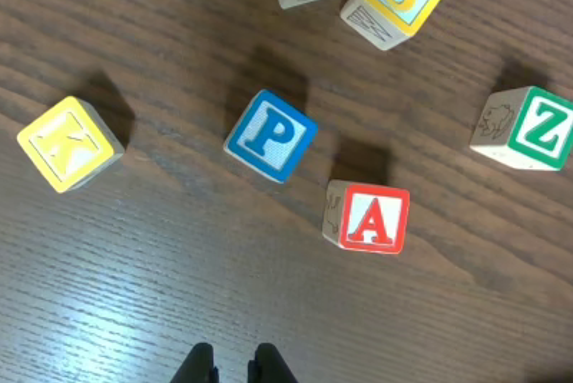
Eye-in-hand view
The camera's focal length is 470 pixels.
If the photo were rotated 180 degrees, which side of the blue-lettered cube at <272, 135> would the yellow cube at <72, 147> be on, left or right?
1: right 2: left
1
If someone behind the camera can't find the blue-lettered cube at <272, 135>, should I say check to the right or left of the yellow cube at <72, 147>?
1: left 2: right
2
